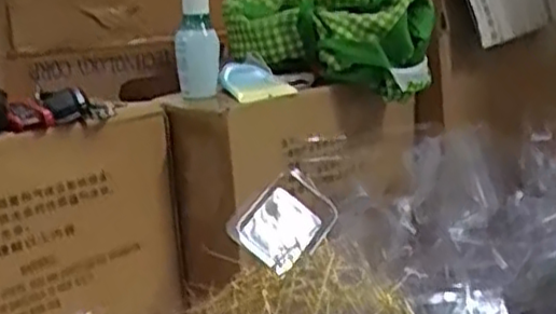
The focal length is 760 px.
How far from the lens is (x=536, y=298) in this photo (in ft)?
2.24

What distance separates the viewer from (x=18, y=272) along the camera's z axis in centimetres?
56.9

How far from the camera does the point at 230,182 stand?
25.36 inches

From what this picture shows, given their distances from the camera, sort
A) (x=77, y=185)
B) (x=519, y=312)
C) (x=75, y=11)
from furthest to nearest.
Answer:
1. (x=75, y=11)
2. (x=519, y=312)
3. (x=77, y=185)

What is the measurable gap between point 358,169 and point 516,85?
271 mm

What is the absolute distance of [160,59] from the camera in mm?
885

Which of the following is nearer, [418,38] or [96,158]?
[96,158]

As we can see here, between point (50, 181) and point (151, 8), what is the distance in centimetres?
35.3

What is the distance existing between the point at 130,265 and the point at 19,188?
0.420ft

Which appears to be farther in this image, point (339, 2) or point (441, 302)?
point (339, 2)

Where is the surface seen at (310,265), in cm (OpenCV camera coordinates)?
(2.5, 8.3, 58.0)

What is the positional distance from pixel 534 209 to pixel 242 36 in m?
0.34

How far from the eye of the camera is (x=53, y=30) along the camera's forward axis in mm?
817

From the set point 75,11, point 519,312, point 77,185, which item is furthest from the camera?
point 75,11

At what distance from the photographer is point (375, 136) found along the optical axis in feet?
2.51

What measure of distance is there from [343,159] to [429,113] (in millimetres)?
136

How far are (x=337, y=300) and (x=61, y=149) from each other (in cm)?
23.9

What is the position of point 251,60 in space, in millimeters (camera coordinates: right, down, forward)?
(-27, -97, 765)

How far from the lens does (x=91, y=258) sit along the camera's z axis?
0.62m

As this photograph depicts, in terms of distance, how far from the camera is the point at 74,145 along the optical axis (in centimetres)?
59.3

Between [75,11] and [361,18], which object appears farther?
[75,11]

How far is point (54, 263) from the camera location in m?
0.59

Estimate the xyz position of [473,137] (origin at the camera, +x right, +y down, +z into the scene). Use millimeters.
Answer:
(184, -18, 721)
